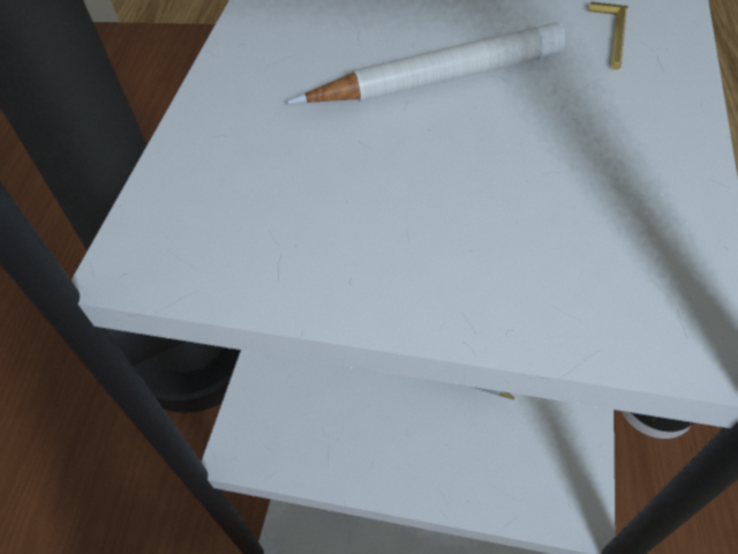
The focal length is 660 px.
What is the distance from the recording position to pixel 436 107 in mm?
284

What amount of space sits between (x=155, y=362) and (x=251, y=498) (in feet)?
0.514

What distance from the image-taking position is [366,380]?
416mm

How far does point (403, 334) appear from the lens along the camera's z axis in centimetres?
21.9

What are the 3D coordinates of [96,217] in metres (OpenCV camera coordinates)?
(-0.191, -0.042, 0.459)

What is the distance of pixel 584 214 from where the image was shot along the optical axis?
0.245 meters

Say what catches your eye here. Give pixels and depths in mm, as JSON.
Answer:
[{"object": "marker", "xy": [441, 65], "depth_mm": 283}, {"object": "hex key", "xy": [618, 28], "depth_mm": 304}]

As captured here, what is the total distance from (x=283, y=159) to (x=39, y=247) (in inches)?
3.95

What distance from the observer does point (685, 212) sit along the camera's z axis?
0.243 meters

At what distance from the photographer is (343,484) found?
378 millimetres

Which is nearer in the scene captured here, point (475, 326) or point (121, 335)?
point (475, 326)

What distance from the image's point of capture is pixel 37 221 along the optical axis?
0.781 meters

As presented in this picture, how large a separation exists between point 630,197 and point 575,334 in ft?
0.219

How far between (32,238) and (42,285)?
19 mm

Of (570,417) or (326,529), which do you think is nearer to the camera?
(570,417)

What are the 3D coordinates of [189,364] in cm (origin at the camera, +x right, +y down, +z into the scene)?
(-16.5, 8.0, 60.4)

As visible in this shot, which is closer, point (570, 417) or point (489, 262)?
point (489, 262)

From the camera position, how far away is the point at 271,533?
544mm
